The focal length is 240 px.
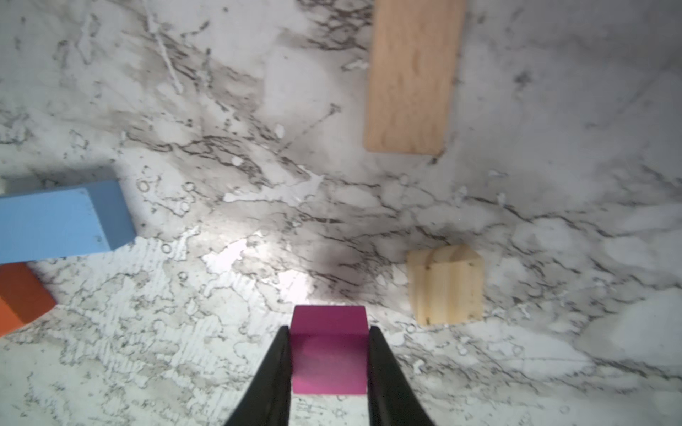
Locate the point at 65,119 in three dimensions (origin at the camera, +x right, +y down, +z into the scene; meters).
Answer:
(-0.120, -0.036, 0.107)

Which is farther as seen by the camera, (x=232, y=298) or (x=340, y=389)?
(x=232, y=298)

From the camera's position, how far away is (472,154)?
0.104 m

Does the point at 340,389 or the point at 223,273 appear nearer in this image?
the point at 340,389

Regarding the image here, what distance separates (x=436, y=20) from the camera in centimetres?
7.9

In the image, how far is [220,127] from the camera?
105 mm

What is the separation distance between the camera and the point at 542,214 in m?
0.111

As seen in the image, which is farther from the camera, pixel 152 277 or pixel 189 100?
pixel 152 277

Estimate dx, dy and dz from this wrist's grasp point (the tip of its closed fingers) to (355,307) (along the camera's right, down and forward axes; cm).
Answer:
(1.1, -1.1, 0.4)

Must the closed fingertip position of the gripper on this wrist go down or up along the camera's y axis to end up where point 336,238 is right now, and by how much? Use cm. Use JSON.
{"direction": "up", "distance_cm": 3.5}

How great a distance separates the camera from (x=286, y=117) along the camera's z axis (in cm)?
10.3

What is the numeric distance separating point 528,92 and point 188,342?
0.204m

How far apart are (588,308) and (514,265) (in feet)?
0.154

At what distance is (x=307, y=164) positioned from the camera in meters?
0.108

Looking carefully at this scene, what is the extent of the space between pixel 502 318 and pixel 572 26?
4.90 inches

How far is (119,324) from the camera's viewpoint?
13.6 centimetres

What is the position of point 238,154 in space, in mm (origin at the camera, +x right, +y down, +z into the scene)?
(-42, -21, 108)

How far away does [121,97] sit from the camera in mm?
104

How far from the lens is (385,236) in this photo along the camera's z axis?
0.116 m

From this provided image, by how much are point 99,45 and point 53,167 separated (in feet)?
0.196

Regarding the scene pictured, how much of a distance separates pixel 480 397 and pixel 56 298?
0.810ft

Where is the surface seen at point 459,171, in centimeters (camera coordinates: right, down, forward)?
(5.7, -1.4, 10.7)

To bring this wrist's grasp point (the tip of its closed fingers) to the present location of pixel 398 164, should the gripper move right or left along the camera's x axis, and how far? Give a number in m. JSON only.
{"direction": "right", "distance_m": 0.031}

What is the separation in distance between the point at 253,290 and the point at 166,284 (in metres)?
0.047

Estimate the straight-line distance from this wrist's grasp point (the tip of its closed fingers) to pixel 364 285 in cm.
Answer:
3.6
